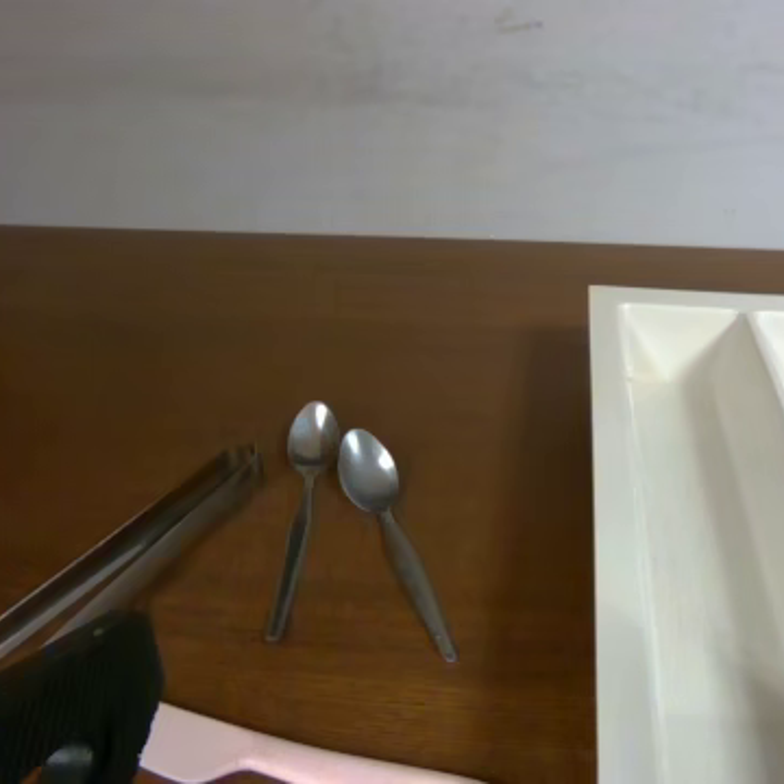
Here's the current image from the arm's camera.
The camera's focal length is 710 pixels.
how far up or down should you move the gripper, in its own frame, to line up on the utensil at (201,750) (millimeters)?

Down by 148 mm.

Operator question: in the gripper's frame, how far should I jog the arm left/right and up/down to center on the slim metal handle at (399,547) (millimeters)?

Left by 45 mm; down by 136 mm.

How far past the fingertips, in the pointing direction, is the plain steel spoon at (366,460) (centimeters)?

22.7 cm.

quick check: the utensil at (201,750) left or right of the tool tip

Left.

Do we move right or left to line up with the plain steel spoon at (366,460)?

Left.

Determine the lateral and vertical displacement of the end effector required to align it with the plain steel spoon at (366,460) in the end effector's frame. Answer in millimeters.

Left by 64 mm; down by 110 mm.

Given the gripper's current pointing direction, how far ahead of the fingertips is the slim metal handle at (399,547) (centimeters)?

19.3 cm.

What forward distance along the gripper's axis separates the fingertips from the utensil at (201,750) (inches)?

3.7 in.

